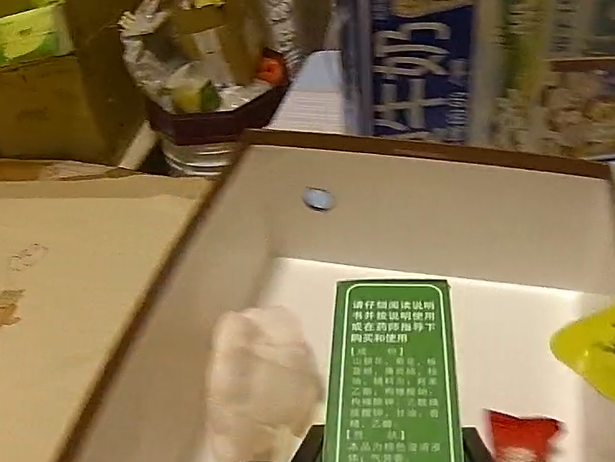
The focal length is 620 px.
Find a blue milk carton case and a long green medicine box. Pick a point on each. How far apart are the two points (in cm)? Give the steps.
Blue milk carton case: pixel (495, 39), depth ≈ 42.8 cm
Long green medicine box: pixel (398, 428), depth ≈ 11.9 cm
Difference across the image ≈ 22.3 cm
Depth difference = 42.8 − 11.9 = 30.9 cm
Straight-line distance = √(difference across the image² + depth difference²) = √(22.3² + 30.9²) = 38.1 cm
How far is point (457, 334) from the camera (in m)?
0.41
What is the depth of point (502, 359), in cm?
39.1
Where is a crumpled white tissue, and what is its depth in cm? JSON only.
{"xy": [259, 378], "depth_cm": 31.5}
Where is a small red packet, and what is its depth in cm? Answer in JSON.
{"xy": [520, 434], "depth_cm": 32.9}
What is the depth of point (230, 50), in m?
1.03
